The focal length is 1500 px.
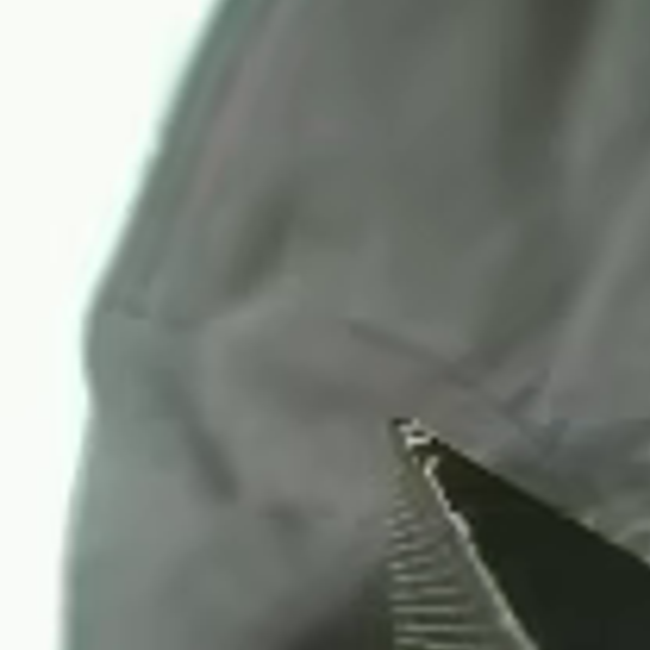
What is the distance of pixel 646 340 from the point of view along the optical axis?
39.6 centimetres

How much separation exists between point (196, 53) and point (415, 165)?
0.067 meters

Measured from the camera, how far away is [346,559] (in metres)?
0.369

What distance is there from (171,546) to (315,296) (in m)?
0.064

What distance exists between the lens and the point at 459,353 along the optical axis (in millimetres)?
346

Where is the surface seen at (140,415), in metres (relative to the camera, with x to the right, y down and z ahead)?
(-0.036, 0.018, 0.289)

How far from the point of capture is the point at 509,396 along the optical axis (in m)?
0.370

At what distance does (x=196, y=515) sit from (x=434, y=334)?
0.066 meters

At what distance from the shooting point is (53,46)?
0.223 m

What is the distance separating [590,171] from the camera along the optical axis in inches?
13.19

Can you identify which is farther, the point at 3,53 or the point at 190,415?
the point at 190,415

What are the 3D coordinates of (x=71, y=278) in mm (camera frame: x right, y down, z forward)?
(-43, -8, 255)

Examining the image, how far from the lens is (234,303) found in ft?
0.942

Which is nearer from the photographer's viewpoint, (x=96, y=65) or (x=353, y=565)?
(x=96, y=65)

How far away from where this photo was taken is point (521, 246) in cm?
33.6

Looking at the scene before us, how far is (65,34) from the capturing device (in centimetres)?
22.3

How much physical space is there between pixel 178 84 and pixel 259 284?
56 millimetres

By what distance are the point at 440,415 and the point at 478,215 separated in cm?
5.8

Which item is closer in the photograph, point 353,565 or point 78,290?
point 78,290

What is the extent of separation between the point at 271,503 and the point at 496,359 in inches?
2.53

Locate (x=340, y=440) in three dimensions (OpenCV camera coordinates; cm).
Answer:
(0.3, 2.6, 33.7)
